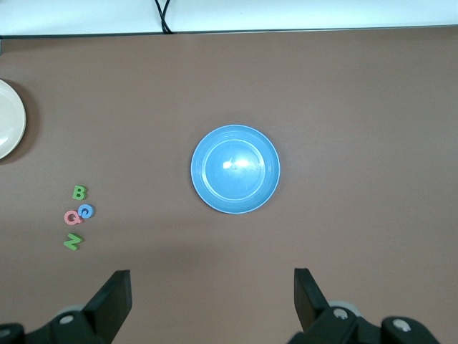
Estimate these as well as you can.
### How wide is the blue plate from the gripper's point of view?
approx. 19.9 centimeters

